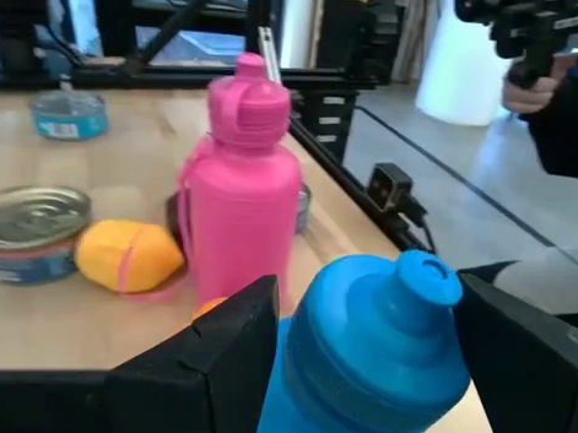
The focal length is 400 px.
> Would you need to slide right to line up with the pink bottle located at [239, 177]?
No.
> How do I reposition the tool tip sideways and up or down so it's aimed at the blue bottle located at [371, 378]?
0.000 m to the right, 0.005 m down.
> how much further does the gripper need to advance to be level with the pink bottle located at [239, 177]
0.123 m.
